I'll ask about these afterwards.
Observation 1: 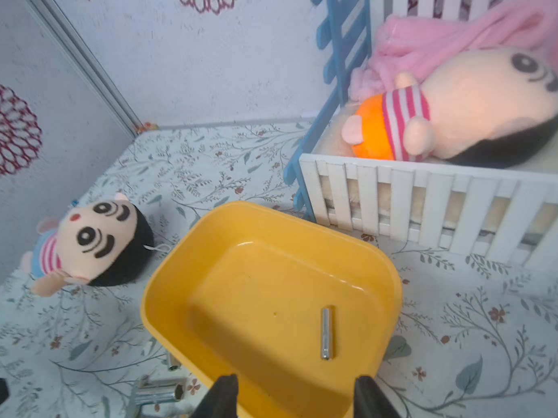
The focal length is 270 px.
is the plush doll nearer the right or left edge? right
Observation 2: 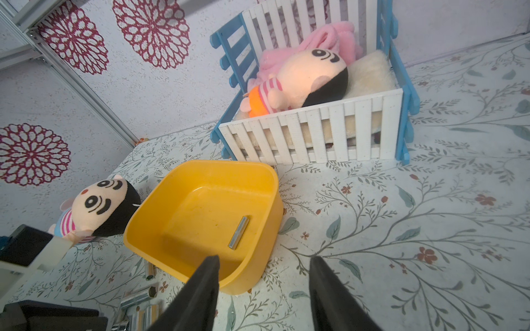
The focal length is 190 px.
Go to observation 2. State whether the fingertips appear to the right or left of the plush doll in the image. right
